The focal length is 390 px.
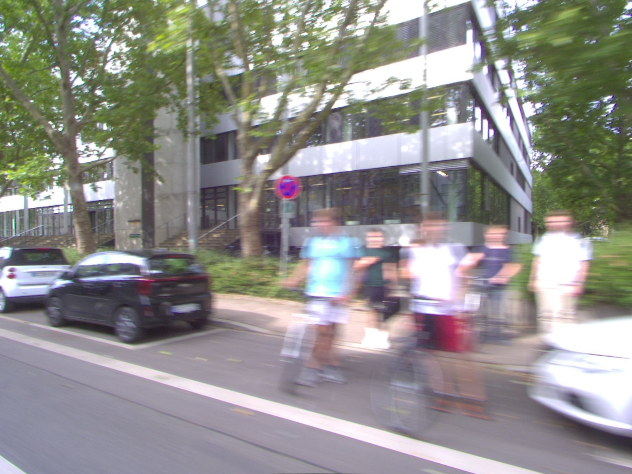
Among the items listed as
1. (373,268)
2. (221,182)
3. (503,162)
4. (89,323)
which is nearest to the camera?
(373,268)

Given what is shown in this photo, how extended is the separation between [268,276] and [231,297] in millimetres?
1111

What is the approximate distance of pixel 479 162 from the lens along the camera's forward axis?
2074cm

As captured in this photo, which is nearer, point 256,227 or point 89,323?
point 89,323

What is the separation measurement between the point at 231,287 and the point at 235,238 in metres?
11.0

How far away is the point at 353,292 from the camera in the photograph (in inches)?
177

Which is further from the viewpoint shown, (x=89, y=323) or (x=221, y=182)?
(x=221, y=182)

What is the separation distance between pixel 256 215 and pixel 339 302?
701 centimetres

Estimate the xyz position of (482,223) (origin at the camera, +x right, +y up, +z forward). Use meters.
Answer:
(9.83, 0.75, 22.90)

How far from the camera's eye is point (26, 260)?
9.30 meters

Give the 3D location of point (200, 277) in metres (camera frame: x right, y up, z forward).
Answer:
(-2.09, -0.70, 6.97)

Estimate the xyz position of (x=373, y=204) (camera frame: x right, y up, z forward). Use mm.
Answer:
(3935, 2144, 26513)

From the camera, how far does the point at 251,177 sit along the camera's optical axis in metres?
11.3

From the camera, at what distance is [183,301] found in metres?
6.64

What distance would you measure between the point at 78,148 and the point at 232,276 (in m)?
9.49

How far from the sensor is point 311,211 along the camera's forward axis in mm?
25669

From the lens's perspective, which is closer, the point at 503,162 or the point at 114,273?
the point at 114,273

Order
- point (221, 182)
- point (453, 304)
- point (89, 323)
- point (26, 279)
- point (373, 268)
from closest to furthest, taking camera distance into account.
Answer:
1. point (453, 304)
2. point (373, 268)
3. point (89, 323)
4. point (26, 279)
5. point (221, 182)

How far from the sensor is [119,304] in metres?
6.40

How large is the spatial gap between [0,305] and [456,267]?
10.4 meters

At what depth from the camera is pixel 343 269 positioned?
4.48 m

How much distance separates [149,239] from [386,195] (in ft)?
57.9

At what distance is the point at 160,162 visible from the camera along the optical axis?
81.3ft
